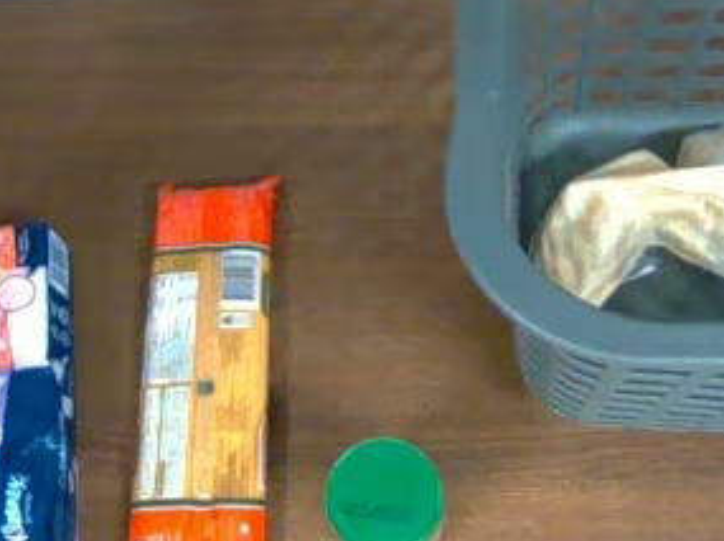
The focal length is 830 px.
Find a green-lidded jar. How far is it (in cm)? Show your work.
Position in the image: (384, 504)
Endpoints: (326, 501), (445, 501)
Size in pixels = 445 − 326 = 119 px
Real size ≈ 6.6 cm
Distance from the camera = focal length × real size / size in pixels = 830 × 6.6 / 119 = 46.0 cm
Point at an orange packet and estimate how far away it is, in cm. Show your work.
Position in the image: (201, 400)
Endpoints: (142, 398), (269, 398)
Size in pixels = 269 − 142 = 127 px
Real size ≈ 8.5 cm
Distance from the camera = focal length × real size / size in pixels = 830 × 8.5 / 127 = 55.6 cm
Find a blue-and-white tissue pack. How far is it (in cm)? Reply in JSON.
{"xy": [6, 425], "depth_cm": 52.3}
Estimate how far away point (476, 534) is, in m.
0.53
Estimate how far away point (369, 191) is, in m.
0.62
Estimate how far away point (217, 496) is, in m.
0.52
